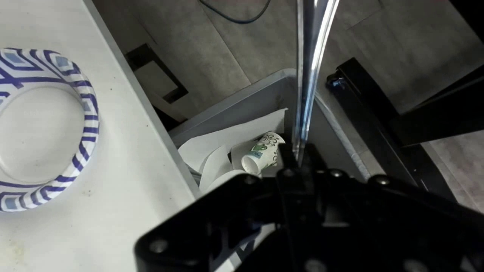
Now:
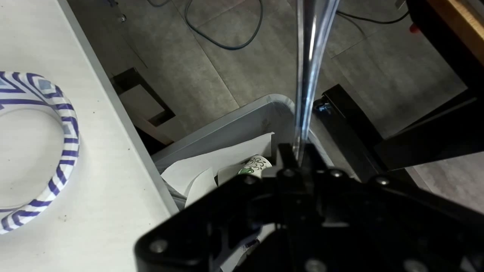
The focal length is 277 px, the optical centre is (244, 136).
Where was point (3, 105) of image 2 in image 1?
[22, 84]
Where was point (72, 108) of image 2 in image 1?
[90, 85]
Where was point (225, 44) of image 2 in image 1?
[235, 18]
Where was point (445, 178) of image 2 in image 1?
[462, 154]
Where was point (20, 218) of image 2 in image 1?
[48, 193]
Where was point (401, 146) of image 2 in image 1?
[418, 121]
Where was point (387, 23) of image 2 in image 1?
out of view
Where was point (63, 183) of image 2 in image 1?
[86, 159]
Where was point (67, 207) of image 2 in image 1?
[91, 183]
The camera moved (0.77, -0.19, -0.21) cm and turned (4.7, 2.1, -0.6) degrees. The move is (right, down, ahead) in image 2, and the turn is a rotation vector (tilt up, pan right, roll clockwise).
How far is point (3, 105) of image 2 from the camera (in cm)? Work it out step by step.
Same point in image 1: (22, 84)
Lens distortion: small
Without the rotation = (22, 84) rotated by (-4.7, -2.1, 0.6) degrees = (8, 104)
Shift in x = 8 - 3 = 5 px, too small to triangulate
Estimated depth: about 28.0 cm
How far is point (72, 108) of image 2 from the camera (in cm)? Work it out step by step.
Same point in image 1: (90, 85)
Lens distortion: small
Without the rotation = (90, 85) rotated by (-4.7, -2.1, 0.6) degrees = (79, 106)
Shift in x = 79 - 72 = 7 px, too small to triangulate
Estimated depth: about 25.3 cm
